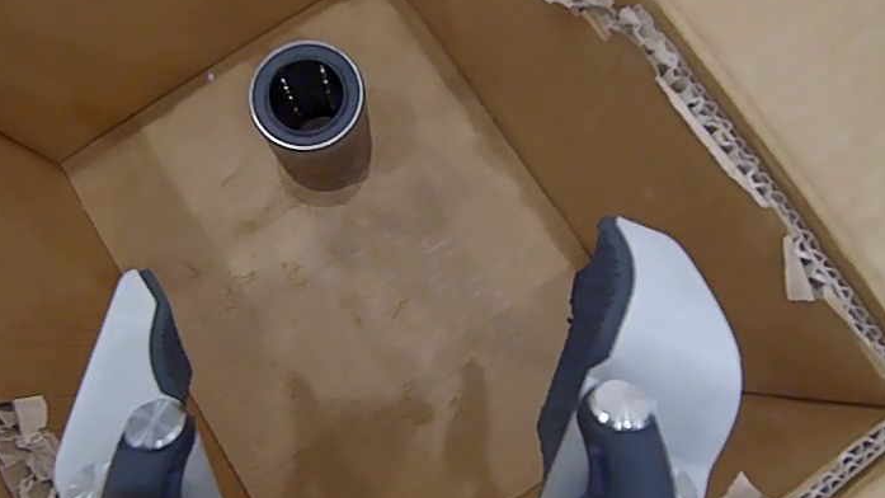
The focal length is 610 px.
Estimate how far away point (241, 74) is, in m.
0.341
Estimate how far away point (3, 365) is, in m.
0.190
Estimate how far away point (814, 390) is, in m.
0.198
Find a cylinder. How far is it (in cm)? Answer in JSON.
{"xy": [305, 94], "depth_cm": 29.3}
